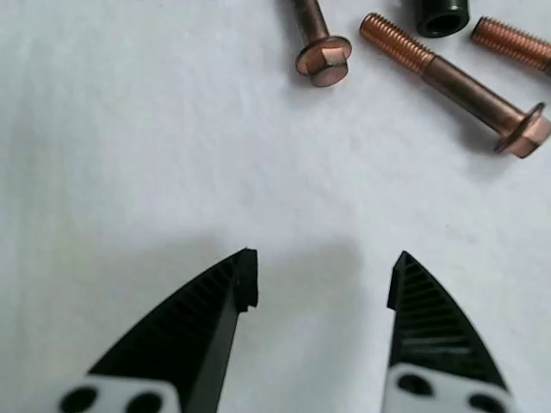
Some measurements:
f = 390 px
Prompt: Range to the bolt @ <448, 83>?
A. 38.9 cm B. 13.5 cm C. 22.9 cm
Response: B. 13.5 cm

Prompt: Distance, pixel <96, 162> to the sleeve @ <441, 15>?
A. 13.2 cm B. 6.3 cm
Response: A. 13.2 cm

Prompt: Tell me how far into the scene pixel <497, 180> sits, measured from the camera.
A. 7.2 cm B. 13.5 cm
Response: B. 13.5 cm

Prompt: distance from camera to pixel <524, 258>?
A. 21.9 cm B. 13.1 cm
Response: B. 13.1 cm

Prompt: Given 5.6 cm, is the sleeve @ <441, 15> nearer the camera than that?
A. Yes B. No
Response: B. No

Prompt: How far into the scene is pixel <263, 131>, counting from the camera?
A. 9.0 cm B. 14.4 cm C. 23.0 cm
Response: B. 14.4 cm

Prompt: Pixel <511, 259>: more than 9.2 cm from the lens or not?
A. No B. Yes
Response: B. Yes

